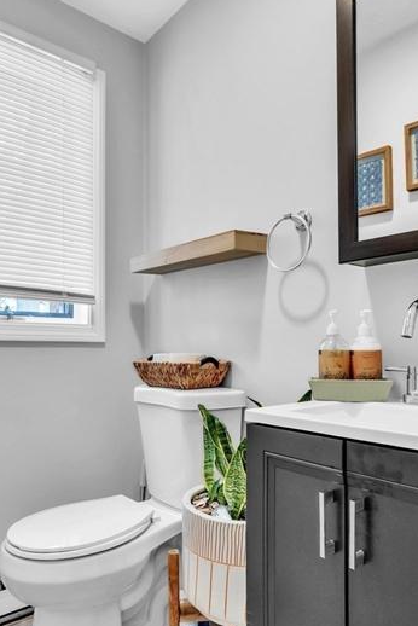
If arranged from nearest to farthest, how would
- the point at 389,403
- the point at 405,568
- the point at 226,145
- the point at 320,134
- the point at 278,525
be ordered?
the point at 405,568 → the point at 278,525 → the point at 389,403 → the point at 320,134 → the point at 226,145

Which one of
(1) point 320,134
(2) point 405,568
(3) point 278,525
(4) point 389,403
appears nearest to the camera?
(2) point 405,568

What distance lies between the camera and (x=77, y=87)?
83.8 inches

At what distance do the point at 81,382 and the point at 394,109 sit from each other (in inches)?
60.0

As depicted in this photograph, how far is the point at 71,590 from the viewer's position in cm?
126

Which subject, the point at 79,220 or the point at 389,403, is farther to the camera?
the point at 79,220

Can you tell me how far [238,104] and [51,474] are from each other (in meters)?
1.61

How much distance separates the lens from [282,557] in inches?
38.5

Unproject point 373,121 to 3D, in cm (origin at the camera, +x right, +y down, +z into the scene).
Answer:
(42, -49, 128)

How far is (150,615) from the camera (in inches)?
60.2

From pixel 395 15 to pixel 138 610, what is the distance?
1847 mm

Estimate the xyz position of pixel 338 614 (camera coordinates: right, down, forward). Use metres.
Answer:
(0.24, 0.55, 0.87)

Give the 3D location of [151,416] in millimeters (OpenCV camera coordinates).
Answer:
(-209, 377, 1747)

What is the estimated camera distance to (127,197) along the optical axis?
2.29 m

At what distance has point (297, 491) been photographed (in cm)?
95

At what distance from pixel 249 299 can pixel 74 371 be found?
827 mm

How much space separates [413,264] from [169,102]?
1414mm

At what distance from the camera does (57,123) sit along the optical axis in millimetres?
2065

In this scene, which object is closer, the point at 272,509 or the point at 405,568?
the point at 405,568

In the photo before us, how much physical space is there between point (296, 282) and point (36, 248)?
1079 millimetres

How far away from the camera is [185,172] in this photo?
2.08 metres

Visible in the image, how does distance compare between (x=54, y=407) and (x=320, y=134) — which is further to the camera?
(x=54, y=407)

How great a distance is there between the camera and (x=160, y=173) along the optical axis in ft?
7.34
